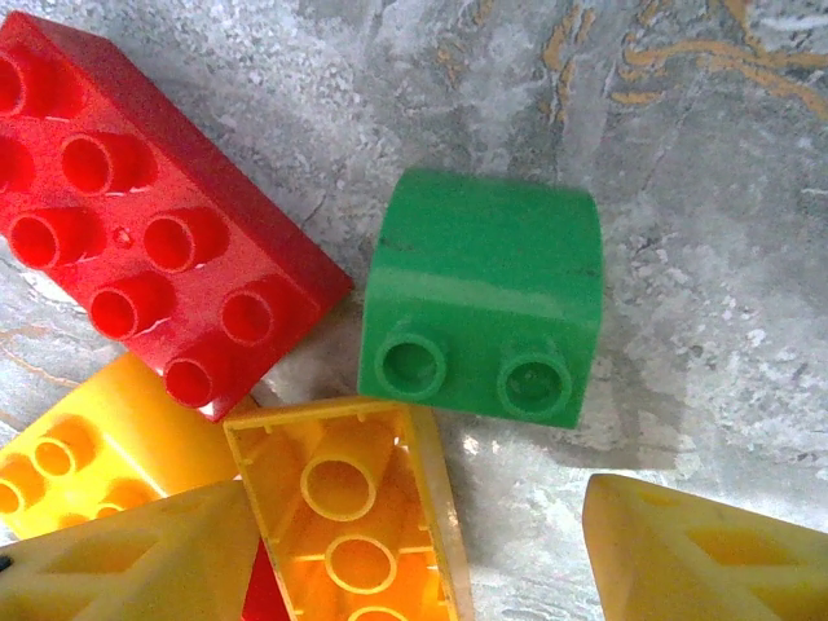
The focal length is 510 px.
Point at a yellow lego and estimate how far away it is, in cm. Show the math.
Position in the image: (346, 479)
Edge pixels: (263, 536), (450, 497)
Apparent size = √((450 - 263)² + (536 - 497)²) = 191 px
Real size ≈ 3.5 cm
Distance = focal length × real size / apparent size = 510 × 3.5 / 191 = 9.3 cm
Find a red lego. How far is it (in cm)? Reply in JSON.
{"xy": [185, 265], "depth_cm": 7.8}
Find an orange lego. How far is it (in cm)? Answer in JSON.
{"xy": [117, 446], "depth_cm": 9.4}
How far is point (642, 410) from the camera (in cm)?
9.8
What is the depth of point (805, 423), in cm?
9.4
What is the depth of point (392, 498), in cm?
9.5
